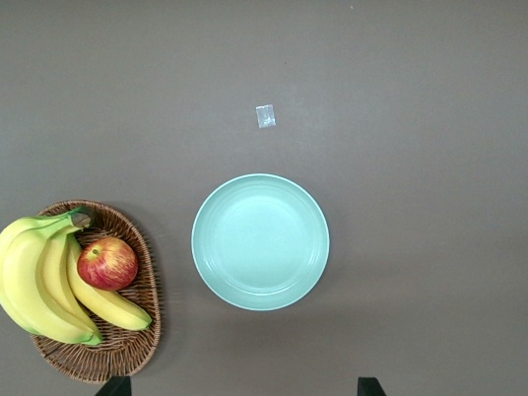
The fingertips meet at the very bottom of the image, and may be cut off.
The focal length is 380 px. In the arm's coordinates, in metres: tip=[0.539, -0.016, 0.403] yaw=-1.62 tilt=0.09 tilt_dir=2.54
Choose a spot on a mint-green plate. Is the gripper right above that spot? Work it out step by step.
Mint-green plate: at (261, 241)
Going straight down, the gripper lands at: (276, 236)
Error right in the image ≈ -0.024 m
Error up in the image ≈ -0.007 m
Image right, in the arm's axes = (cos(yaw), sin(yaw)) = (cos(-1.62), sin(-1.62)) = (-0.049, -0.999)
Image up, in the arm's axes = (-sin(yaw), cos(yaw)) = (0.999, -0.049)
Move = error right * image right + error up * image up = -0.024 * (-0.049, -0.999) + (-0.007) * (0.999, -0.049) = (-0.006, 0.024) m
Target = tip + move = (0.539, -0.016) + (-0.006, 0.024) = (0.533, 0.008) m
Distance to move = sqrt((-0.006)^2 + 0.024^2) = 0.025 m
Lined up (within 0.02 m)? 0.025 >= 0.02, so no
